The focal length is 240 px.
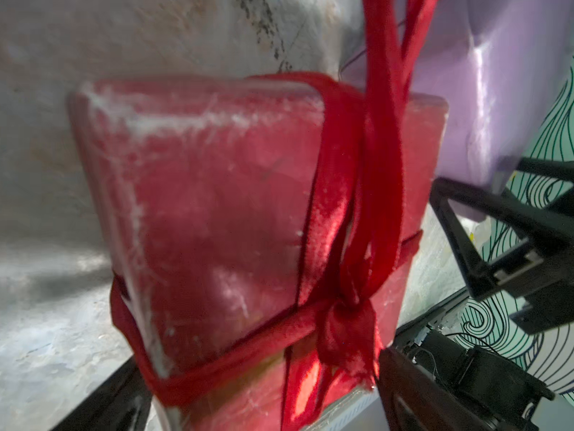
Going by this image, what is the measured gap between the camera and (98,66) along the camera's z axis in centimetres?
9.0

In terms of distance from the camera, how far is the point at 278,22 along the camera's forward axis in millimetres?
132

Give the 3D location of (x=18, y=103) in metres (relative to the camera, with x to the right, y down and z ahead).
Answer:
(-0.096, -0.037, 0.078)

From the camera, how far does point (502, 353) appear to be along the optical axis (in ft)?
1.999

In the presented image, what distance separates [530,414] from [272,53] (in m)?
0.485

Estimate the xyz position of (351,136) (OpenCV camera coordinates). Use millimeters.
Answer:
(18, -21, 70)

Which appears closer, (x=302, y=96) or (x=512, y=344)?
(x=302, y=96)

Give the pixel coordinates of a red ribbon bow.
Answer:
[343,321]

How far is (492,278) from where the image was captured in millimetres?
170

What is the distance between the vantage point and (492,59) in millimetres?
127

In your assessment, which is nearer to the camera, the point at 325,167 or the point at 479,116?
the point at 325,167

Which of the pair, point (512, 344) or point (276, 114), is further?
point (512, 344)

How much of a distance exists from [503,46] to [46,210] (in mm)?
219

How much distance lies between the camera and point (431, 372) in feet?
1.322

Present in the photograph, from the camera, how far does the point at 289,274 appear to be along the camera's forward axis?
72mm

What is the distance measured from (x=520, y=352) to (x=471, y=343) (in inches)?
3.34

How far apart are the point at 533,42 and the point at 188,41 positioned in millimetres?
182

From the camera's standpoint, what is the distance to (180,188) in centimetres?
4.9
